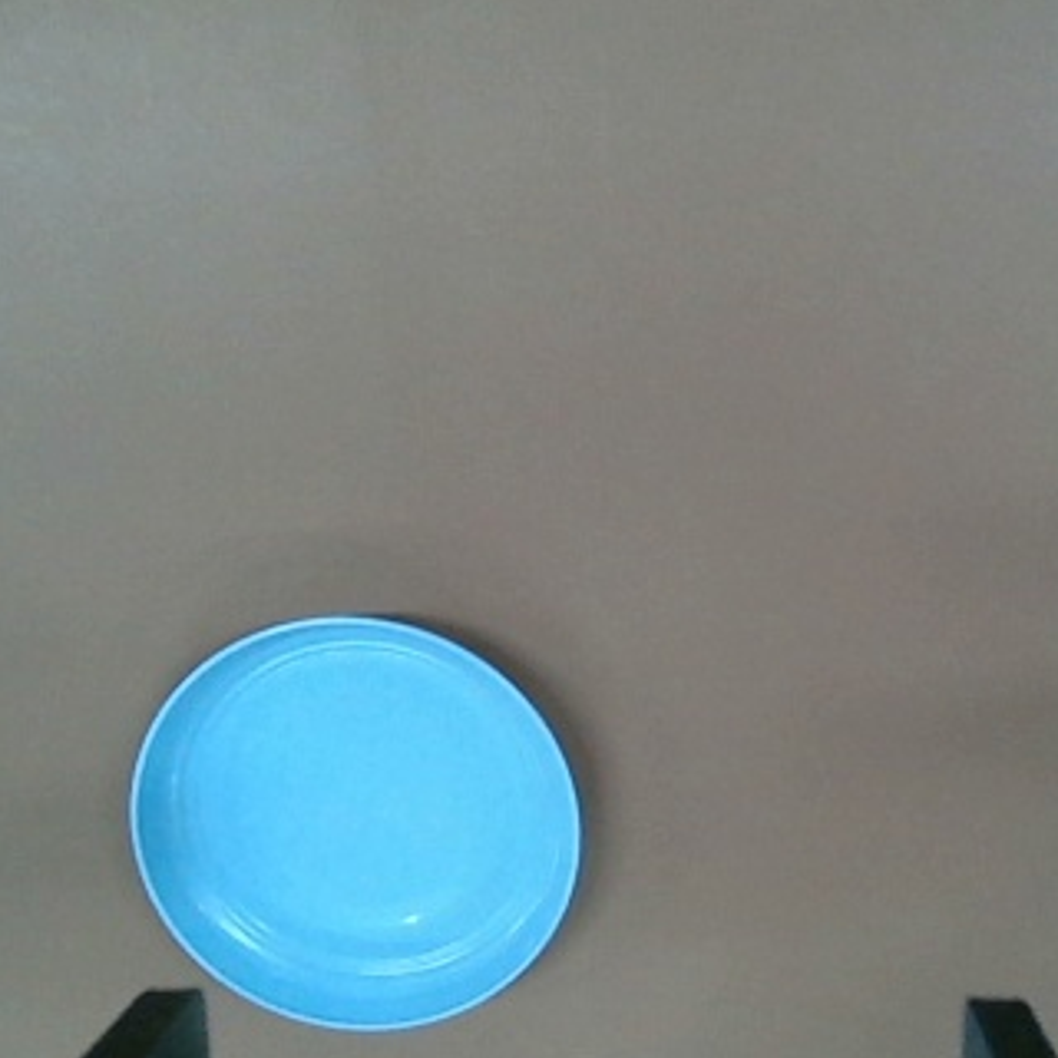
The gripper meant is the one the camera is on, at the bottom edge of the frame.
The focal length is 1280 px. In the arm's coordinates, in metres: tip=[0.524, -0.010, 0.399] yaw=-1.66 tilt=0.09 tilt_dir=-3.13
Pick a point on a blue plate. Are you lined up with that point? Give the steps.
Blue plate: at (352, 824)
Where the gripper would land: (639, 511)
Error right in the picture ≈ -0.134 m
Error up in the picture ≈ -0.143 m
Picture right, in the arm's axes = (cos(yaw), sin(yaw)) = (cos(-1.66), sin(-1.66)) = (-0.089, -0.996)
Picture up, in the arm's axes = (-sin(yaw), cos(yaw)) = (0.996, -0.089)
Move = error right × picture right + error up × picture up = -0.134 × (-0.089, -0.996) + (-0.143) × (0.996, -0.089) = (-0.131, 0.146) m
New position = tip + move = (0.524, -0.010) + (-0.131, 0.146) = (0.393, 0.136) m
Length of the move = √((-0.131)² + 0.146²) = 0.196 m
Lined up (within 0.02 m)? 0.196 ≥ 0.02, so no
